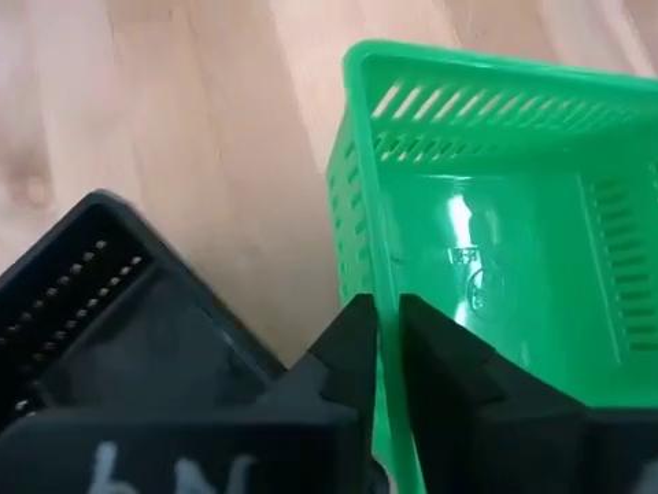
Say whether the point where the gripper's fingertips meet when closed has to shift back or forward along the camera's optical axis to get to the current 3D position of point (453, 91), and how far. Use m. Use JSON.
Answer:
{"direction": "forward", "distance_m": 0.035}

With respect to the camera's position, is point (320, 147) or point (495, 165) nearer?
point (495, 165)

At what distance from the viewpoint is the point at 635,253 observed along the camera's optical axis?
0.187m

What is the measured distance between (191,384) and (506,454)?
188mm

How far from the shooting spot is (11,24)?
274mm

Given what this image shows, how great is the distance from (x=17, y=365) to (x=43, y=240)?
67 mm

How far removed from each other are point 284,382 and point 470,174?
0.157 m

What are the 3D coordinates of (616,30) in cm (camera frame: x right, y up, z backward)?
(15.8, 11.9, -23.7)

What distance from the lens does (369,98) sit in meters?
0.141

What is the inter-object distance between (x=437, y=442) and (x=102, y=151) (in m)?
0.244

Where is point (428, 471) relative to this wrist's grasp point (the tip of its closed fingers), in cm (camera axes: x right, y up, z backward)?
(0.5, -2.4, 2.6)

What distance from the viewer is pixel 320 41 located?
9.93 inches

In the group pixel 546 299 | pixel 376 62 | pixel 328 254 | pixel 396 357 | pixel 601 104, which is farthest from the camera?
pixel 328 254

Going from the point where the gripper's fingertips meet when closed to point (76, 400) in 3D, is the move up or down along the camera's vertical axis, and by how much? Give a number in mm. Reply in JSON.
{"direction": "down", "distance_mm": 55}

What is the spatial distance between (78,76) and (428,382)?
0.275m

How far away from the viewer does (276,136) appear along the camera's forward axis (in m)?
0.243

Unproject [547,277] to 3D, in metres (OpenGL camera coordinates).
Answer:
(0.097, -0.014, -0.194)

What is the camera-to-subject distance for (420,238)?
7.21 inches

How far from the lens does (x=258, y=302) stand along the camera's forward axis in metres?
0.225

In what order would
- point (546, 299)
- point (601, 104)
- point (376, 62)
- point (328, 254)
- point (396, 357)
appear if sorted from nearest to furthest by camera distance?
1. point (396, 357)
2. point (376, 62)
3. point (601, 104)
4. point (546, 299)
5. point (328, 254)

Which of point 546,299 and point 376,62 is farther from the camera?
point 546,299

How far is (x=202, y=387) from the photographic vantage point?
0.213 m

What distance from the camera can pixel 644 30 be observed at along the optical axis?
23.5 cm

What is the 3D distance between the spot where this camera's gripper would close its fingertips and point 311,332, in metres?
0.115

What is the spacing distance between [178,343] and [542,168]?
0.627 ft

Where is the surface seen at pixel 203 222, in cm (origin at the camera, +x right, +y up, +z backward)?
(-6.6, 1.3, -23.7)

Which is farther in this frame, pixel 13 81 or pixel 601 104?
pixel 13 81
